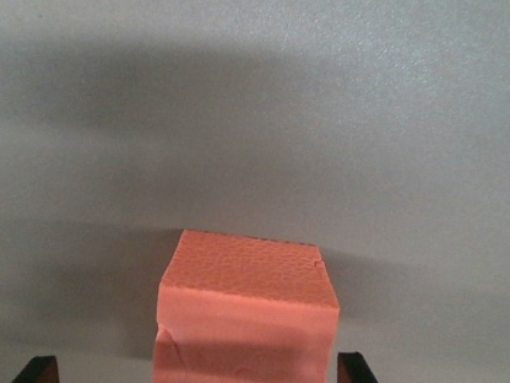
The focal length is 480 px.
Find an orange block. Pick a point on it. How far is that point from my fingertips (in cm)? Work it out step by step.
Where the fingertips would meet: at (199, 367), depth ≈ 16.4 cm
Orange block: at (248, 309), depth ≈ 15.6 cm
Forward = object depth - fingertip depth = 15.6 - 16.4 = -0.8 cm
Right of the fingertips ≈ 1.6 cm
Down from the fingertips ≈ -2.2 cm
Total distance = sqrt(forward^2 + right^2 + down^2) = sqrt((-0.8)^2 + 1.6^2 + (-2.2)^2) = 2.8 cm
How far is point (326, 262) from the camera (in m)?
0.210
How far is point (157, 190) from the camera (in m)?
0.206
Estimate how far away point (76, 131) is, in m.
0.200
